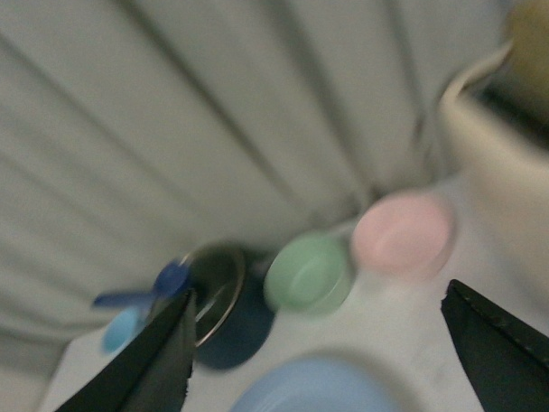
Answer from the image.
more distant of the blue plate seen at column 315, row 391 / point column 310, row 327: point column 310, row 327
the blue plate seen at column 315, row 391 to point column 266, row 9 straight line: 39 centimeters
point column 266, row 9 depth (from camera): 31 centimeters
